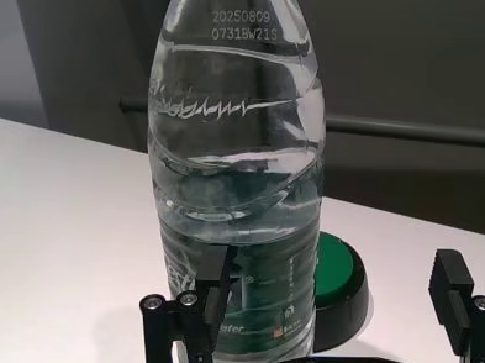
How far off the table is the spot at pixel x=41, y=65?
57 millimeters
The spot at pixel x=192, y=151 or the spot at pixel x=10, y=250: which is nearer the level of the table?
The spot at pixel x=10, y=250
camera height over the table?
213 millimeters
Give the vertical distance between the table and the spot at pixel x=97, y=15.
85 millimeters
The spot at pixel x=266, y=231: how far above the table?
124 millimeters
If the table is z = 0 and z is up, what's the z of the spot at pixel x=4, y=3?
119 millimeters
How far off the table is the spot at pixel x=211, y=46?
179 millimeters
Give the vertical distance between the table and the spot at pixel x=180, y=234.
121 millimeters
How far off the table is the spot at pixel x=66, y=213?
0 millimeters
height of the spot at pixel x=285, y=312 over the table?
87 millimeters
